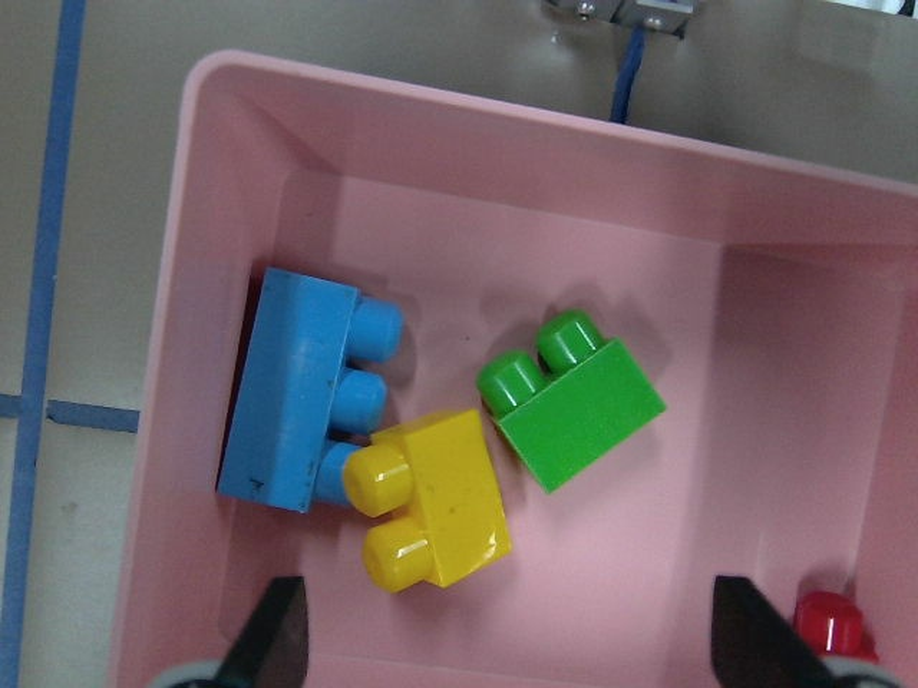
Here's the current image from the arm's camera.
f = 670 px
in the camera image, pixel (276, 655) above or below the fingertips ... Below
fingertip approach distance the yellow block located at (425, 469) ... 10.5 centimeters
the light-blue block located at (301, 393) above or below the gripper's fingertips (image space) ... Above
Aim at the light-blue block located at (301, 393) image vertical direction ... Up
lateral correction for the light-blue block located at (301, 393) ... 7.9 centimeters left
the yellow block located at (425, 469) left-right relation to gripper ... Left
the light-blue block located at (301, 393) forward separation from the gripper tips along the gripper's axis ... 11.4 centimeters
